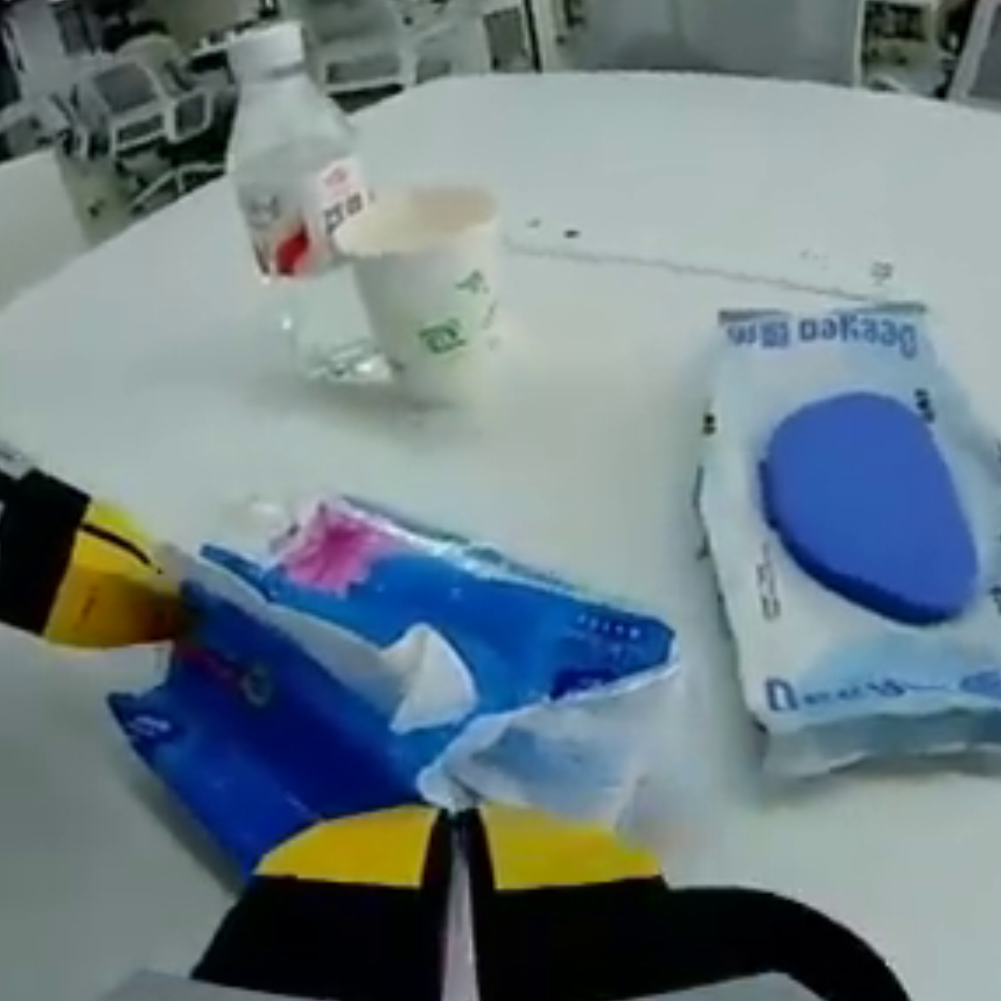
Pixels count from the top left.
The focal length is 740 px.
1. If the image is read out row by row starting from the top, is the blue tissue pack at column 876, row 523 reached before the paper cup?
no
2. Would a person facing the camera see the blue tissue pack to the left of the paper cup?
yes
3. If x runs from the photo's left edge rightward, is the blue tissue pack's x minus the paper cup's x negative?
no
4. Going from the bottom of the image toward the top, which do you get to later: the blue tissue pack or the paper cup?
the paper cup
